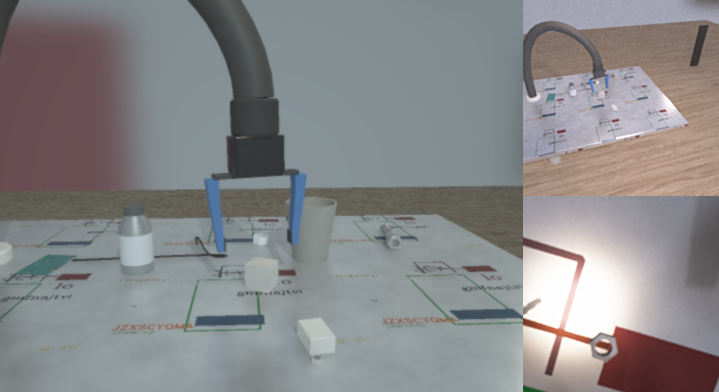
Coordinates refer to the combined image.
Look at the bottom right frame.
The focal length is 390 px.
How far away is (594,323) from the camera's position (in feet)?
0.49

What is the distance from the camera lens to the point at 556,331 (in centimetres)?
14.7

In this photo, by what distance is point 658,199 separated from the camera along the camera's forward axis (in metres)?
0.15

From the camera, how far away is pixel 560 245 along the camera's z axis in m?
0.15

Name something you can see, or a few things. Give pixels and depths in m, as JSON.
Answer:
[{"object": "nut", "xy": [610, 353], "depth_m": 0.145}]

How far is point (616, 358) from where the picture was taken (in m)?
0.15

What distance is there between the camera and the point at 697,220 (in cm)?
15.1
